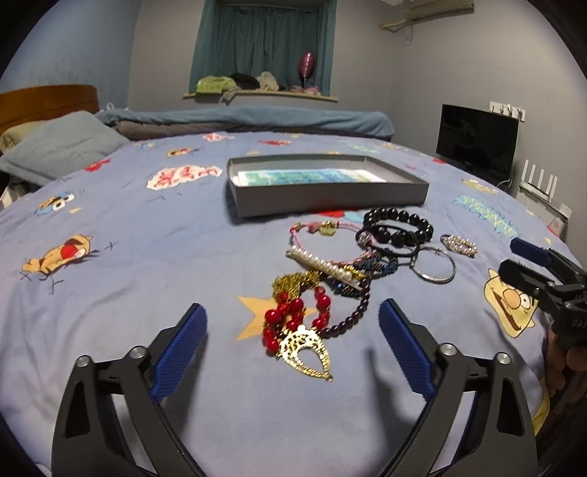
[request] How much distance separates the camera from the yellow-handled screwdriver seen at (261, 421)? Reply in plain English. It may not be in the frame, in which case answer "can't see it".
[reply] can't see it
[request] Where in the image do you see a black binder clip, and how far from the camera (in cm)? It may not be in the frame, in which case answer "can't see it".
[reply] can't see it
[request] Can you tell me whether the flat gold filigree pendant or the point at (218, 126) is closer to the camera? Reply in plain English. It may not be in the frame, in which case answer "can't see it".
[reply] The flat gold filigree pendant, it seems.
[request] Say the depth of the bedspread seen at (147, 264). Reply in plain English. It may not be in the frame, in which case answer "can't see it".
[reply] Estimated at 16.6 cm.
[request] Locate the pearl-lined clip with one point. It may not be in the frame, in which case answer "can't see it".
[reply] (323, 262)
